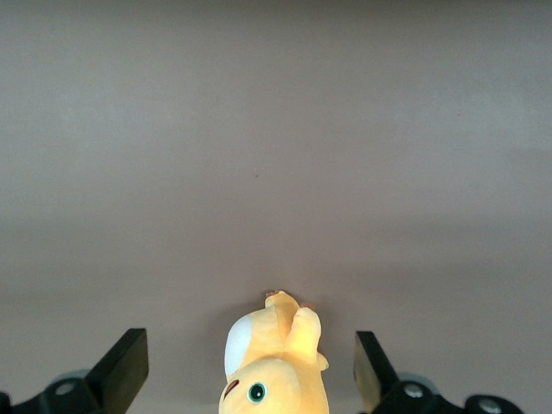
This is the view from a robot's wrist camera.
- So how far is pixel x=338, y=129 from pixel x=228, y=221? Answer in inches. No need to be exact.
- 8 inches.
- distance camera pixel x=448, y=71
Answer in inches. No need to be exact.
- 20 inches.
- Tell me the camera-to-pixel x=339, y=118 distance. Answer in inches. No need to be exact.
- 20 inches.
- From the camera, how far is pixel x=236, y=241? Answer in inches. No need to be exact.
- 21 inches.
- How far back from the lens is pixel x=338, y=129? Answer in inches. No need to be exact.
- 20 inches.
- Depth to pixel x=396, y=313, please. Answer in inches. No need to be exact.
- 22 inches.
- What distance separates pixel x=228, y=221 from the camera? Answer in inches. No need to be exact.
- 21 inches.
